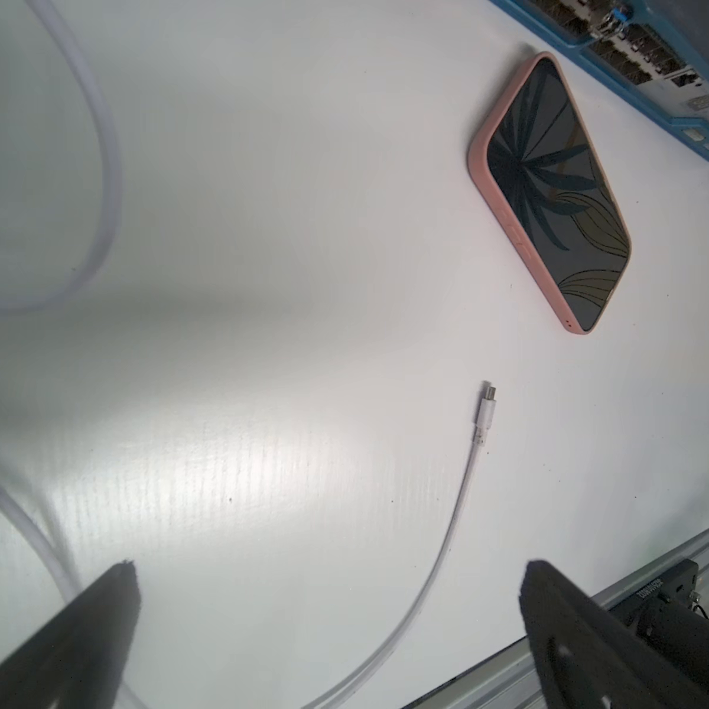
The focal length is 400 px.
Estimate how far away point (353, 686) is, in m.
0.215
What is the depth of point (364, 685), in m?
0.219
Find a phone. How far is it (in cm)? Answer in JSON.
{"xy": [553, 195], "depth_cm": 22.1}
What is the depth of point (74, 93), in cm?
12.1
